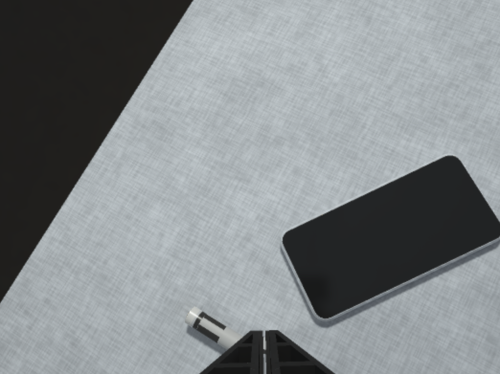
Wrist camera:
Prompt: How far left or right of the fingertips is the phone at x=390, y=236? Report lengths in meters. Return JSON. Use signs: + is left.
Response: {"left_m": -0.099}

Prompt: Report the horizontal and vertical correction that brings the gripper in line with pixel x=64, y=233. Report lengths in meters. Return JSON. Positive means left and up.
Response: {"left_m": 0.173, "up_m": 0.008}

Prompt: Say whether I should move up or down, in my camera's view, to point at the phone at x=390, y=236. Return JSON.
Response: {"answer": "up"}

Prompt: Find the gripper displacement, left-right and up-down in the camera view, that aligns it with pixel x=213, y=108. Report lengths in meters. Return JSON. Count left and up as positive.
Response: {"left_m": 0.044, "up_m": 0.119}

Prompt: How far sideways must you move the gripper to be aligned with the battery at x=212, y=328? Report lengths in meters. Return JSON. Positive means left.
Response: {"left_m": 0.038}

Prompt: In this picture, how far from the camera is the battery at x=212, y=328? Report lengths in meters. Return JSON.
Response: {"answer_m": 0.292}

